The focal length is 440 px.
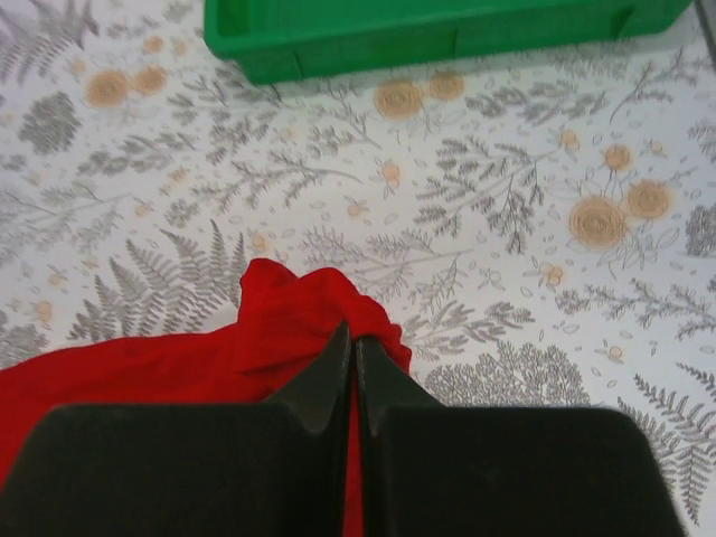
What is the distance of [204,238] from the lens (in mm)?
348

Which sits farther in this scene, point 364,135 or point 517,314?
point 364,135

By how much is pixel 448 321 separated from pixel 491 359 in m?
0.039

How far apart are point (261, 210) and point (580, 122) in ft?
0.846

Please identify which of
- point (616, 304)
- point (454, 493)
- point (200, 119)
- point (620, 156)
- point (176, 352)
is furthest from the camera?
point (200, 119)

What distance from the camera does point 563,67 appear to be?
0.350 m

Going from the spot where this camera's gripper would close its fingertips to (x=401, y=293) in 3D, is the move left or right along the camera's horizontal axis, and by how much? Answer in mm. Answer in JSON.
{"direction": "right", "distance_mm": 32}

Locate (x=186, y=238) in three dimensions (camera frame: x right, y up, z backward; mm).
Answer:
(-137, 28, -349)

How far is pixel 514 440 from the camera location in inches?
1.27

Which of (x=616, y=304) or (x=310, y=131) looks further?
(x=310, y=131)

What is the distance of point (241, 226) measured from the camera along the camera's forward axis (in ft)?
1.138

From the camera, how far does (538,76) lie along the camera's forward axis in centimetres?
35.0

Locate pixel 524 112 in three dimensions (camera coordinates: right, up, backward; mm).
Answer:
(131, 127, -345)

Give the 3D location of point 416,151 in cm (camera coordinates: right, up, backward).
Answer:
(4.6, 9.6, -34.6)

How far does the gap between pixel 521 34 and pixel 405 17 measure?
9.6 centimetres

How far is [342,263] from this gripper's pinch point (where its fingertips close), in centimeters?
18.4

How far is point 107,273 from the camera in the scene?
0.349m

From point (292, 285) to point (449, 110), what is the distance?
256 millimetres

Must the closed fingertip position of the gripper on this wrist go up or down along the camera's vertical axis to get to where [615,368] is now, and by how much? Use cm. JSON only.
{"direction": "down", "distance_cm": 4.5}

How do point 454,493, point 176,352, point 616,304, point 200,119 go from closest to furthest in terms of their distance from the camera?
point 454,493 < point 176,352 < point 616,304 < point 200,119

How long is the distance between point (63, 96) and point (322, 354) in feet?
1.394

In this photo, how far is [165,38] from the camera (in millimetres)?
398

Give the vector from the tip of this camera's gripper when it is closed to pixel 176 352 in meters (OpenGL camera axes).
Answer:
(-0.106, -0.028, -0.109)

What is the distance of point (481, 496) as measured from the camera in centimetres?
3.0

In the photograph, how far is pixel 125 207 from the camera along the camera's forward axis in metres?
0.362

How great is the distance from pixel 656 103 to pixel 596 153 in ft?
0.208

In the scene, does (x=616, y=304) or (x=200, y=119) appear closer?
(x=616, y=304)
